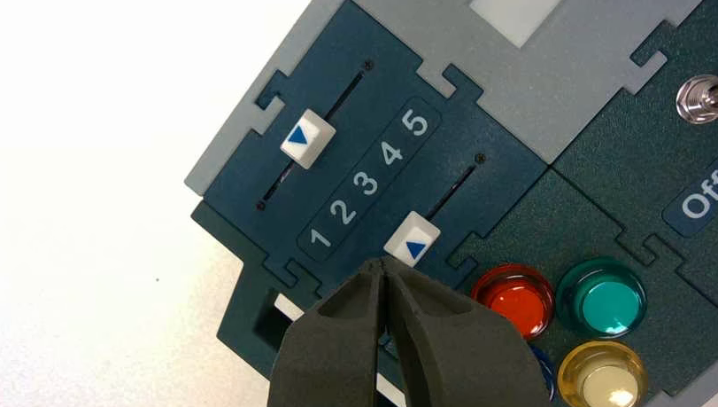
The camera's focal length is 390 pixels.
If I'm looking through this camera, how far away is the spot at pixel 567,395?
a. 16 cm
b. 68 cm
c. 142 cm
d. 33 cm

a

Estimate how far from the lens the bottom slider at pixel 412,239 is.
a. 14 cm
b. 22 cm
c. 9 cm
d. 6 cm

a

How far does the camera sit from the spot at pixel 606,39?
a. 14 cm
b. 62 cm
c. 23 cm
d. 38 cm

a

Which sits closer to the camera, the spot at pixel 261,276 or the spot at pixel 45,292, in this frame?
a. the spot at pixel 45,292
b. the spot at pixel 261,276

b

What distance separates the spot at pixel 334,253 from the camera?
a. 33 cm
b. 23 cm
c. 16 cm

c

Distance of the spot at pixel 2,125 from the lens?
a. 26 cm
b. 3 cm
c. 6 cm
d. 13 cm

a

